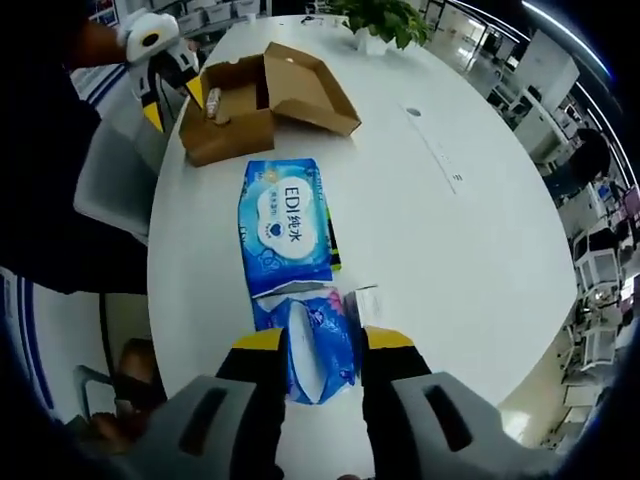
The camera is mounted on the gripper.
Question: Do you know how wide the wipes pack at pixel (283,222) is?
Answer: 115 mm

